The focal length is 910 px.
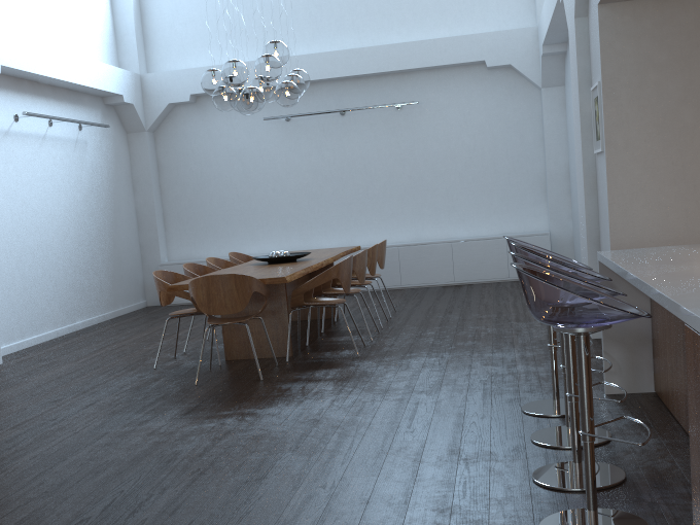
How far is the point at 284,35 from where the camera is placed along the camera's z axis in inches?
519

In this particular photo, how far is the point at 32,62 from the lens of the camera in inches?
399

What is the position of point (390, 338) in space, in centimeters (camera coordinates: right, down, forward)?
(38, 70, 842)

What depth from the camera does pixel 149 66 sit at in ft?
44.4

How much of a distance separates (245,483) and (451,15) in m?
9.77

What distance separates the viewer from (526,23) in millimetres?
12655

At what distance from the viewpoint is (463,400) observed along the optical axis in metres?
5.64

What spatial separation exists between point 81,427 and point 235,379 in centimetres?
149

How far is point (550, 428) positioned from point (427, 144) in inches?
339

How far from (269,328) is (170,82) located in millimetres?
6458

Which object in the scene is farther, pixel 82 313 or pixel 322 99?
pixel 322 99

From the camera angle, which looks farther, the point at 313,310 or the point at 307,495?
the point at 313,310

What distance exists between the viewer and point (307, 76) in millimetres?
8938

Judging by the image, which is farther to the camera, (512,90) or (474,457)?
(512,90)

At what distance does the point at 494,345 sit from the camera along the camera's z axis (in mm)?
7547

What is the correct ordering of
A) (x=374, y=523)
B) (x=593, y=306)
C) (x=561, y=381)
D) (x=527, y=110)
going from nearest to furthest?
(x=593, y=306)
(x=374, y=523)
(x=561, y=381)
(x=527, y=110)

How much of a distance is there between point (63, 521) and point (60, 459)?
1.13 m

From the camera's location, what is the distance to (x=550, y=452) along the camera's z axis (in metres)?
4.40

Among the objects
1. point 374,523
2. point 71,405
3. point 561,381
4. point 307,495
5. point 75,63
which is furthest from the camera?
point 75,63

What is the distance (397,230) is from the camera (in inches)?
518

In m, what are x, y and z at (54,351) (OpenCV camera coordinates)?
(-3.11, 0.93, 9.49)

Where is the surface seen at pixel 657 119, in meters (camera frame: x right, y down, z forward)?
(2.18, -1.01, 6.58)

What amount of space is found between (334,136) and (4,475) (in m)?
9.02
